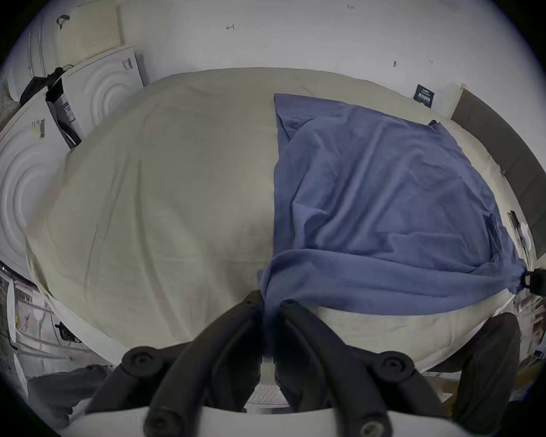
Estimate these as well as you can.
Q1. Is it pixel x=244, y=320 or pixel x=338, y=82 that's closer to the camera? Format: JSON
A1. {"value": "pixel x=244, y=320"}

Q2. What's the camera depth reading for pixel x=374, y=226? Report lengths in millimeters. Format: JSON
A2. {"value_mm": 184}

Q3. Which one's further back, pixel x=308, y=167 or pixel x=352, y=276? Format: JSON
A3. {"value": "pixel x=308, y=167"}

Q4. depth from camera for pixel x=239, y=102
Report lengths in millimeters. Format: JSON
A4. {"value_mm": 332}

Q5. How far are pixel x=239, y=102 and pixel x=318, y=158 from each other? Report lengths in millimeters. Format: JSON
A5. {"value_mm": 256}

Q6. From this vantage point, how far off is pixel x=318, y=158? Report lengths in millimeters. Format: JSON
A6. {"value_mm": 215}

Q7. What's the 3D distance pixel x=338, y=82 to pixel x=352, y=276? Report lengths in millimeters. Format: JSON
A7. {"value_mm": 770}

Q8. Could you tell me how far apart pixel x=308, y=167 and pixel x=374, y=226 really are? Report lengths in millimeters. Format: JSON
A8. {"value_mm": 109}

